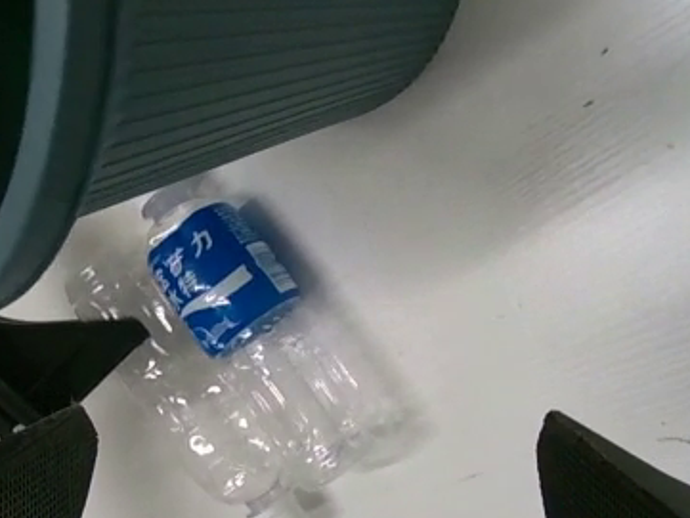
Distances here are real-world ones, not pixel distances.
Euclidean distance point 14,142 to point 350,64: 0.14 m.
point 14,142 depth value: 0.31 m.
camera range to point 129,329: 0.45 m.
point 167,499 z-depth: 0.57 m.
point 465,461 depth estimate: 0.41 m.
